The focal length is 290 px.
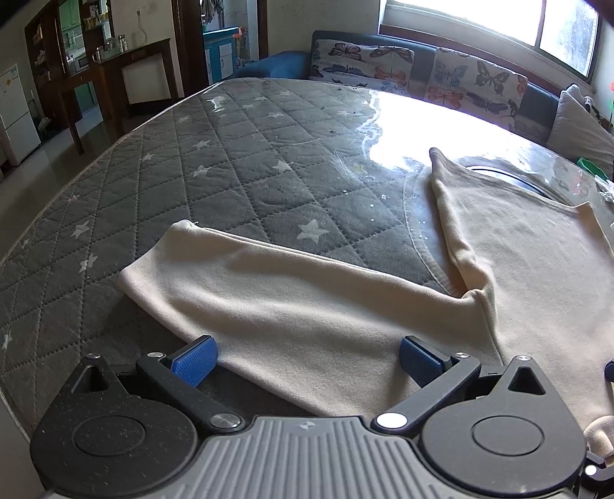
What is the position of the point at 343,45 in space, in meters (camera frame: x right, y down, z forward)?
(0.211, -1.340, 1.304)

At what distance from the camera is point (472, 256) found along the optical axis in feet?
0.675

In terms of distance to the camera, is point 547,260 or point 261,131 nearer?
point 547,260

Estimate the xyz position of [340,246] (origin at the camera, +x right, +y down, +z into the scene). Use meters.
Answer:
(0.026, -0.019, 0.232)

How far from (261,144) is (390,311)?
0.274 m

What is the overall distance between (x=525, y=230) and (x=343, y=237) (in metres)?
0.221

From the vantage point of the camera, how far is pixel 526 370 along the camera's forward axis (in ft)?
0.239

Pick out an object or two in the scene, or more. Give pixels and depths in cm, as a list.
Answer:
- sleeve (288, 303): 17.9 cm
- quilted table (230, 172): 30.0 cm

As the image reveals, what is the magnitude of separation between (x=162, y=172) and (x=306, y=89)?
1.191 ft

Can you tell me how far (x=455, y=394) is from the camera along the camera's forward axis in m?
0.075

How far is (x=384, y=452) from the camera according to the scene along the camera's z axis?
5.2 cm

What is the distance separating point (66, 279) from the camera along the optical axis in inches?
7.83

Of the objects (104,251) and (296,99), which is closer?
(104,251)

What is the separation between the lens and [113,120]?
1.593 metres

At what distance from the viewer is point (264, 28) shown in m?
1.475

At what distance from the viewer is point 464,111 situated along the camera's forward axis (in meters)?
1.261

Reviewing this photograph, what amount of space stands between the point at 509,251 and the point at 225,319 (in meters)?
0.265

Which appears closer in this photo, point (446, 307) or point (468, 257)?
point (446, 307)
